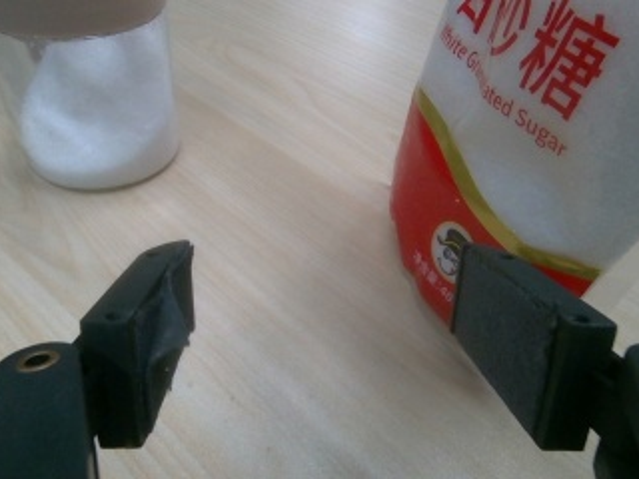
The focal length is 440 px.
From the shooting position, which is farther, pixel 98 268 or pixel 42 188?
pixel 42 188

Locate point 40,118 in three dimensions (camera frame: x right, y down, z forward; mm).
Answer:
(-120, -52, 176)

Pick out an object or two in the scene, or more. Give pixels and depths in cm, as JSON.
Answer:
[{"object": "sugar bag", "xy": [550, 130], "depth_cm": 11.7}]

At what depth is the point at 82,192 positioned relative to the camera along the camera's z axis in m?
0.202

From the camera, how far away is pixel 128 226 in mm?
192

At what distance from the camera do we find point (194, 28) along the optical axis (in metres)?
0.353

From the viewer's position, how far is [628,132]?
10.2 centimetres

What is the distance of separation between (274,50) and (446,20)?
211 mm

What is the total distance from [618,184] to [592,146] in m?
0.011

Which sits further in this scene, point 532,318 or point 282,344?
point 282,344

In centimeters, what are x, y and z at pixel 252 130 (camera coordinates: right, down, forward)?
(-4.1, -6.5, 25.8)

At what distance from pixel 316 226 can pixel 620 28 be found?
0.136 meters

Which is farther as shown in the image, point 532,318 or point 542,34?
point 542,34

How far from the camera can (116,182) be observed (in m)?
0.203

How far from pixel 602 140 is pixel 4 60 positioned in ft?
0.661

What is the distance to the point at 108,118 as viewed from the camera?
0.599 ft

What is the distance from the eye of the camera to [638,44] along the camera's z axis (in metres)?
0.094

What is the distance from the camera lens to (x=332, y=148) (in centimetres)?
25.6
